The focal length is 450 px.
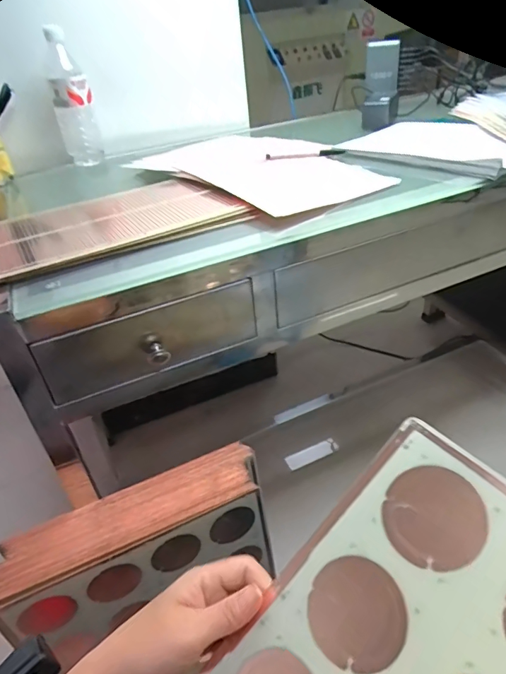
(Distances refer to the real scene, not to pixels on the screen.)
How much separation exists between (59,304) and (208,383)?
878 millimetres

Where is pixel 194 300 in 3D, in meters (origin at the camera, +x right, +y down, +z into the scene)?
(-0.066, -0.041, 0.513)

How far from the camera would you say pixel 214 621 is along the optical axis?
0.310 m

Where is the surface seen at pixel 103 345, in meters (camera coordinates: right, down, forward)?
(-0.166, 0.010, 0.504)

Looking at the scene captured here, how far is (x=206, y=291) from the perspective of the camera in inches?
20.14

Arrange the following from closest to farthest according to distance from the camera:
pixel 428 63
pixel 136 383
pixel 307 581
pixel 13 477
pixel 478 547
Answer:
1. pixel 478 547
2. pixel 307 581
3. pixel 136 383
4. pixel 428 63
5. pixel 13 477

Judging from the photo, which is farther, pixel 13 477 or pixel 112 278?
pixel 13 477

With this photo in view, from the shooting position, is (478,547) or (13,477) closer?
(478,547)

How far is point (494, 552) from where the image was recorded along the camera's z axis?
27.5 centimetres

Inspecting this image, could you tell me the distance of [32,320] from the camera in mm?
455

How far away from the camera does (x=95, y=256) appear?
505mm

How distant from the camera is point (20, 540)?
21.84 inches

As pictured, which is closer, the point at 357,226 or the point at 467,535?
the point at 467,535

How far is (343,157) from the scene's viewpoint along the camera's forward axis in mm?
740

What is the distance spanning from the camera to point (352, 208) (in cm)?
56.9

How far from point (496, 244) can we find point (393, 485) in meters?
0.517

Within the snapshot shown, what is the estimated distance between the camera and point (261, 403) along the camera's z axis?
55.80 inches

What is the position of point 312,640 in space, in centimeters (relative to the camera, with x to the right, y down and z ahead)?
(3.9, 19.9, 29.8)

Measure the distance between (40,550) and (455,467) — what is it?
0.493m

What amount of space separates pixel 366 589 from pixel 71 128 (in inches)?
33.99

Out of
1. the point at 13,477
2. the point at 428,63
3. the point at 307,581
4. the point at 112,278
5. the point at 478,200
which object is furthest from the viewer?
the point at 13,477

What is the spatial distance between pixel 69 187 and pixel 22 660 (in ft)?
2.548

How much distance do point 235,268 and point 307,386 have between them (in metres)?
0.971
